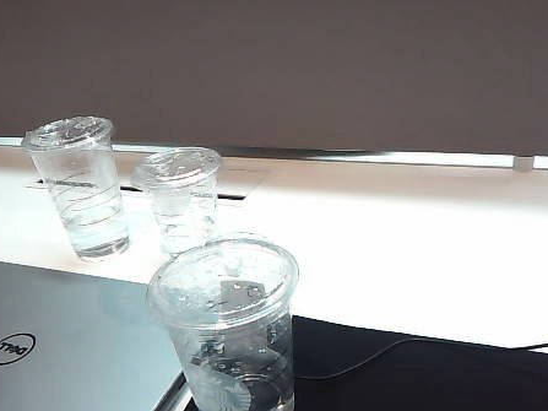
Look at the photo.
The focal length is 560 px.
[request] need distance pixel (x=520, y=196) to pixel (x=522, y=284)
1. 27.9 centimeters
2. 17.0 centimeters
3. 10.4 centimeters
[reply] 2
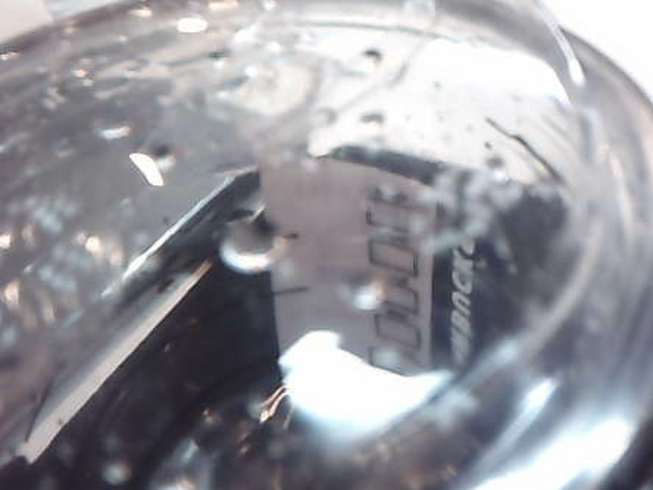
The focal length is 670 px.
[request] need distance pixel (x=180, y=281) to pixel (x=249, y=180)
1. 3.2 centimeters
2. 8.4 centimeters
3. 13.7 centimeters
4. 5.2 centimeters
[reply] 4
